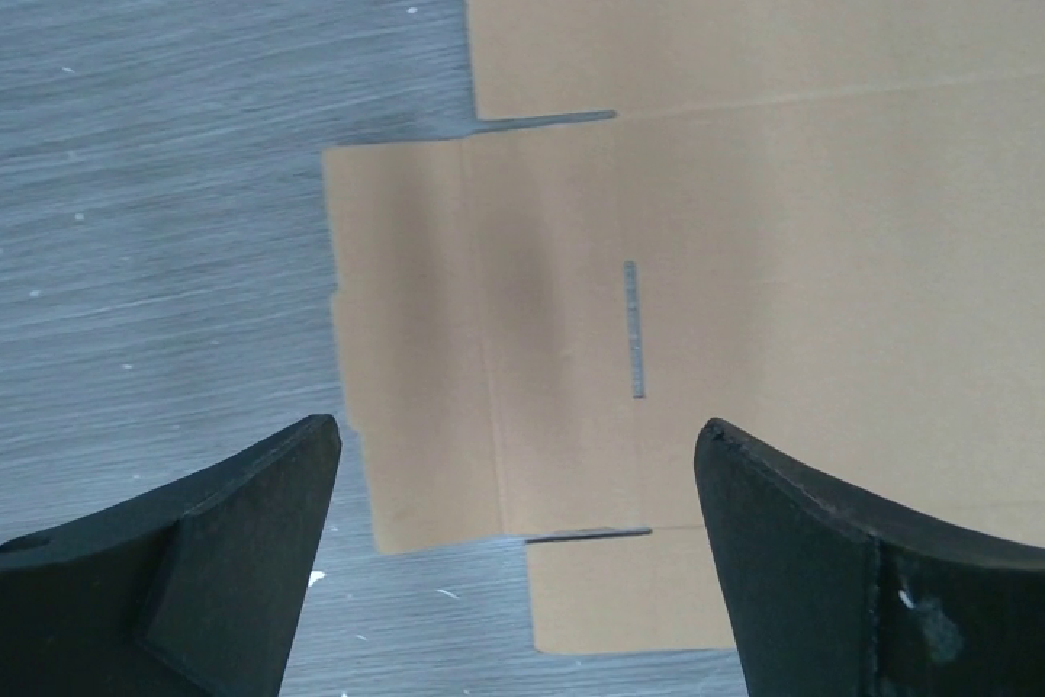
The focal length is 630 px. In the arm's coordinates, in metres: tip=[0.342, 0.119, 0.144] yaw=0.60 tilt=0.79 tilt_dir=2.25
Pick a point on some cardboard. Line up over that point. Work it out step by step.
Cardboard: at (858, 177)
Where the gripper would land: (538, 370)
Gap right in the picture ≈ 0.133 m
Gap up in the picture ≈ 0.082 m
Picture right, in the arm's axes = (cos(yaw), sin(yaw)) = (cos(0.60), sin(0.60)) = (0.825, 0.565)
Picture up, in the arm's axes = (-sin(yaw), cos(yaw)) = (-0.565, 0.825)
Move = gap right · picture right + gap up · picture up = 0.133 · (0.825, 0.565) + 0.082 · (-0.565, 0.825) = (0.063, 0.143) m
New position = tip + move = (0.342, 0.119) + (0.063, 0.143) = (0.405, 0.262) m
Distance to move = √(0.063² + 0.143²) = 0.156 m
Lined up before the move (within 0.02 m)? 0.156 ≥ 0.02, so no
